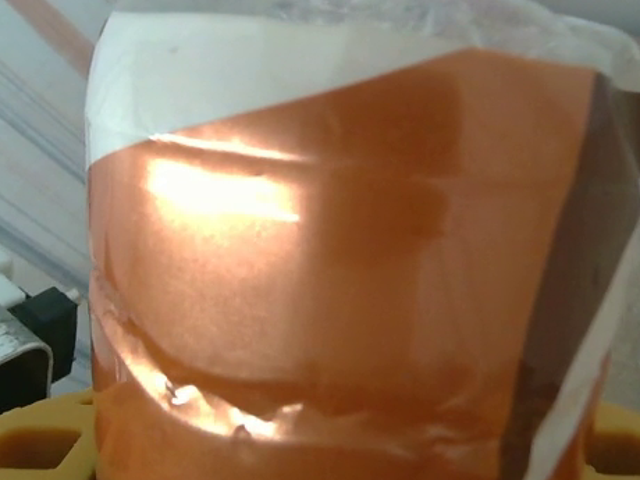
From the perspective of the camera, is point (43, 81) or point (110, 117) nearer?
point (110, 117)

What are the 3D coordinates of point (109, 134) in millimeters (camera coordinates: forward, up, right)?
(60, 12, -23)

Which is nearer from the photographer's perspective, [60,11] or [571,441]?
[571,441]

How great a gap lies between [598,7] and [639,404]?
41.7cm

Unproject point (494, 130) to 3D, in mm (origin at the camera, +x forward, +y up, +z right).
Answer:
(53, 11, 17)

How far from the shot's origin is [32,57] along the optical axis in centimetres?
62.6

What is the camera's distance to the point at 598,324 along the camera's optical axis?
0.057 meters

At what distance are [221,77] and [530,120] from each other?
0.032m

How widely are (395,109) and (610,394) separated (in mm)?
384

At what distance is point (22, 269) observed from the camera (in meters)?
0.688

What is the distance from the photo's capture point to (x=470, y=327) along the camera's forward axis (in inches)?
2.11

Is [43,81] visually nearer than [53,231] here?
Yes

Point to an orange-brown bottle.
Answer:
(351, 231)

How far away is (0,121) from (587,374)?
0.711m

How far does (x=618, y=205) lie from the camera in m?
0.057

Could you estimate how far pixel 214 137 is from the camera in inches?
2.18

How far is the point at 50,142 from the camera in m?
0.665

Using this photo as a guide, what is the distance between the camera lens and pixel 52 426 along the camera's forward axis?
73mm
